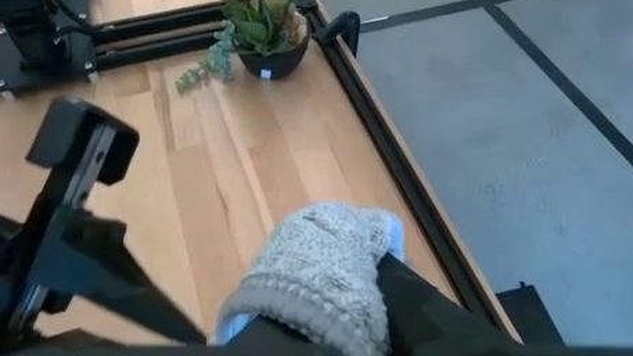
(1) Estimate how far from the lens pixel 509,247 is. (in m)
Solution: 1.40 metres
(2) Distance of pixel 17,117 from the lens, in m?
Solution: 0.56 metres
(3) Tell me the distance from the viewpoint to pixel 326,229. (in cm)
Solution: 9 centimetres
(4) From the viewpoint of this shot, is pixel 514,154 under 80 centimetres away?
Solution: no
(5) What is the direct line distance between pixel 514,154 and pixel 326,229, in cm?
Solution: 167 centimetres
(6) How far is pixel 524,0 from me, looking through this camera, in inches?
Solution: 85 inches
